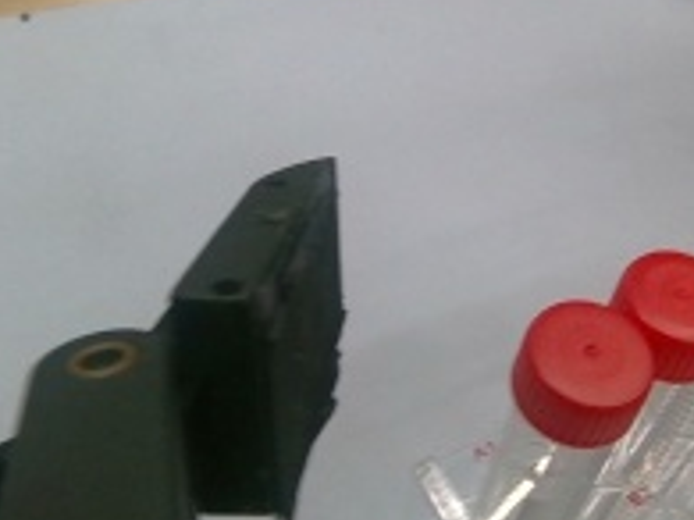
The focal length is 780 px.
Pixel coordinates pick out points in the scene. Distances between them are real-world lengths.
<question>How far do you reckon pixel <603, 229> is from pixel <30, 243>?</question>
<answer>21.5 cm</answer>
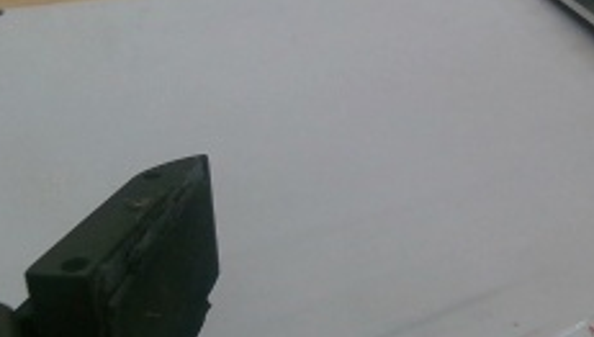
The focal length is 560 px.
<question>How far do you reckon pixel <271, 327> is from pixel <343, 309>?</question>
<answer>3.0 cm</answer>
